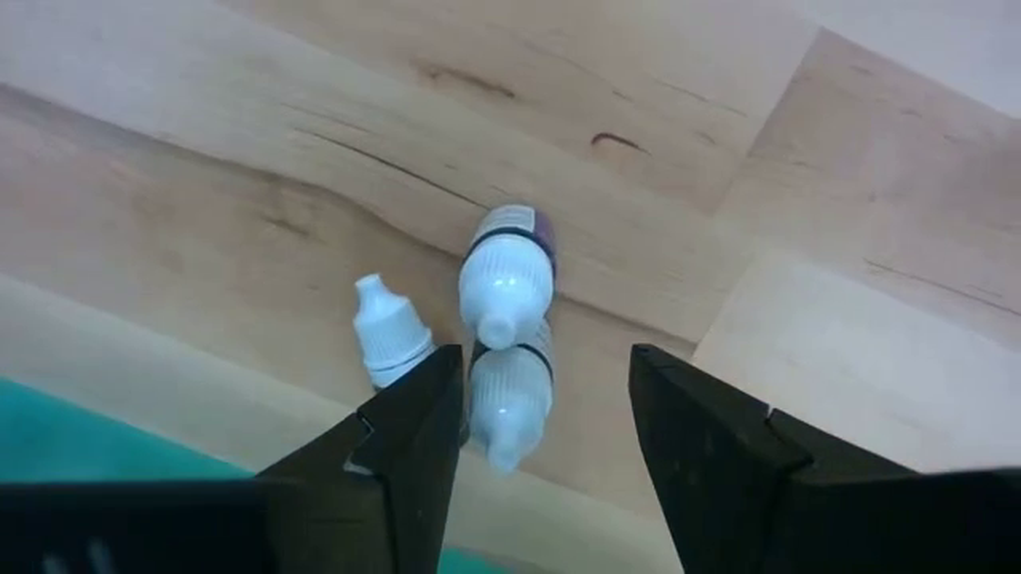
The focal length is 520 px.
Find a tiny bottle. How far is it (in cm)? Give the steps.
Pixel: (394, 337)
Opposite edges: (360, 342), (413, 306)
Size in pixels = √((413 - 360)² + (342 - 306)²) = 64 px
Actual size ≈ 1.5 cm
Depth = focal length × actual size / size in pixels = 520 × 1.5 / 64 = 12.2 cm
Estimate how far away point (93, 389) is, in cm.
15.0
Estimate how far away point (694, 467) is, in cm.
7.9
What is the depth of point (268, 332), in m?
0.14
